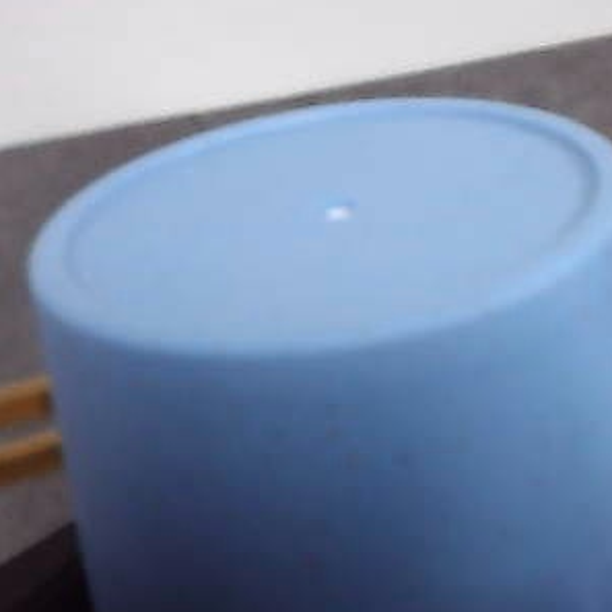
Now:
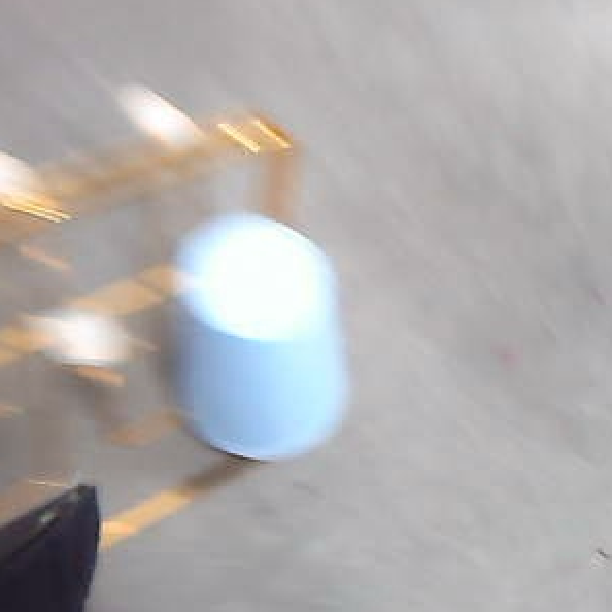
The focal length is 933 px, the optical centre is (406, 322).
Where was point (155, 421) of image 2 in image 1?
out of view
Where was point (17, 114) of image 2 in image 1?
hidden
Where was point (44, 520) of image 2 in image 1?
on the gripper
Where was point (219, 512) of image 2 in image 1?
out of view
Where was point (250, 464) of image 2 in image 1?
out of view
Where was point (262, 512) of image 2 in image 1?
out of view
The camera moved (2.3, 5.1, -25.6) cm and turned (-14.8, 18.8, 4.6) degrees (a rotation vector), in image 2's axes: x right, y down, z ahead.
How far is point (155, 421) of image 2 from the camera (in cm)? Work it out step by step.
Same point in image 1: out of view, so can't triangulate
Estimated depth ≈ 50.7 cm
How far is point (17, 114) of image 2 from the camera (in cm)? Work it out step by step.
Same point in image 1: hidden, so can't triangulate
Estimated depth ≈ 62.2 cm
